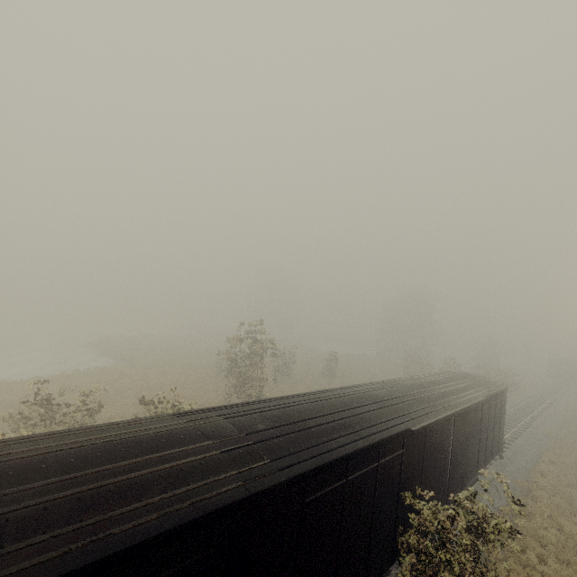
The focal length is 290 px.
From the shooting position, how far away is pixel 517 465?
1781 centimetres

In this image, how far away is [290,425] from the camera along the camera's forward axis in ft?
21.9

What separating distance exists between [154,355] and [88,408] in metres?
25.4

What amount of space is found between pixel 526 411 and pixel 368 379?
16.3 metres

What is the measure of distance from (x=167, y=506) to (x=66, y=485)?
4.45ft

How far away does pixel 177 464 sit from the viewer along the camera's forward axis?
4637mm

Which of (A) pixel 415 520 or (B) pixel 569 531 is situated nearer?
(A) pixel 415 520

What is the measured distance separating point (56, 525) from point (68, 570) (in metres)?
0.60

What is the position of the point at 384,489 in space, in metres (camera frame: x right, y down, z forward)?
(2.46, 5.16, 7.39)

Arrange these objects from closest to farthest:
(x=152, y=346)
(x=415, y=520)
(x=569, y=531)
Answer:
(x=415, y=520), (x=569, y=531), (x=152, y=346)

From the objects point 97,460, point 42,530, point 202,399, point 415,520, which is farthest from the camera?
point 202,399

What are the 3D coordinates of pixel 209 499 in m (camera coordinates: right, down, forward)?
(-1.14, 3.05, 4.18)

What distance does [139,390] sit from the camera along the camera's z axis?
880 inches

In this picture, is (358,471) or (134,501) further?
(358,471)

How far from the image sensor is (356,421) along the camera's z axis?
25.2ft

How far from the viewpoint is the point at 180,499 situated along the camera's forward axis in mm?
4055

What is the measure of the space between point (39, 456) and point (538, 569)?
613 inches

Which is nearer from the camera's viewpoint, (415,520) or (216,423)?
(216,423)

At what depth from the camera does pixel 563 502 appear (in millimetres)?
14406

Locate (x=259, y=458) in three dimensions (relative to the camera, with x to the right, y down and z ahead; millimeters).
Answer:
(-537, 3116, 5289)

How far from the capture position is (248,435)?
590 cm

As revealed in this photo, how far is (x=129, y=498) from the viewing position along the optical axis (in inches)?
152
